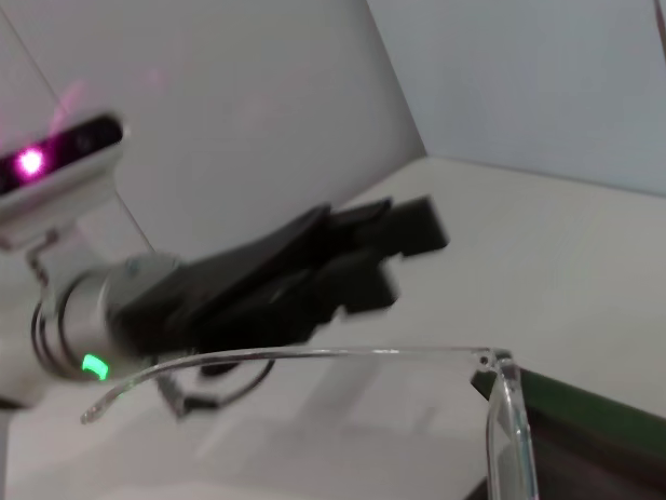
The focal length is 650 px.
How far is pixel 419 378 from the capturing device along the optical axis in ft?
1.63

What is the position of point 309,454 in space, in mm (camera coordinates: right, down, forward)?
(-17, 148, 475)

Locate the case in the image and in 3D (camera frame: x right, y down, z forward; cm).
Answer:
(589, 419), at (11.2, 7.4, 28.7)

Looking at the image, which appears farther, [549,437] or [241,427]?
[241,427]

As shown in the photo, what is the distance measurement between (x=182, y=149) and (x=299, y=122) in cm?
14.1

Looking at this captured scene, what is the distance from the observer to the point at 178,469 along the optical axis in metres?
0.52

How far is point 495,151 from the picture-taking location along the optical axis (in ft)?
2.32

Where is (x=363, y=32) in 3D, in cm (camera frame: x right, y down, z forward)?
(3.5, -25.3, 76.8)

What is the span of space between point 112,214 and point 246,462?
33.5cm

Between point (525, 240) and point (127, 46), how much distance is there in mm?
434

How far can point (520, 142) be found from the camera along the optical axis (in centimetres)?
65.9

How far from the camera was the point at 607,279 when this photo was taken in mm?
507

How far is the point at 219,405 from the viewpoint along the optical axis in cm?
57.7

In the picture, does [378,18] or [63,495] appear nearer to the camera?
[63,495]

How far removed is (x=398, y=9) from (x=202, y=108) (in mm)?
235

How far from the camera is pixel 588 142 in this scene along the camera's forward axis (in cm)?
58.0

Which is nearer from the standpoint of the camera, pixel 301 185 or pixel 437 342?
pixel 437 342

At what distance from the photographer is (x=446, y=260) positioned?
630 millimetres
